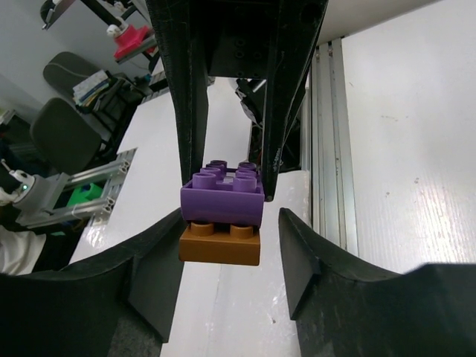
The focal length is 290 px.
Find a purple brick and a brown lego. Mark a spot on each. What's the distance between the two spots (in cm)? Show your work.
Purple brick: at (232, 198), depth ≈ 11.2 cm
Brown lego: at (205, 242), depth ≈ 11.3 cm
Offset in the image plane ≈ 2.0 cm
Depth offset = 11.3 - 11.2 = 0.1 cm
Straight-line distance = sqrt(offset in the image plane^2 + depth offset^2) = sqrt(2.0^2 + 0.1^2) = 2.0 cm
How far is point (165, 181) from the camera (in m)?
0.676
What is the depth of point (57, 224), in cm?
84.8
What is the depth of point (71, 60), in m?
2.502
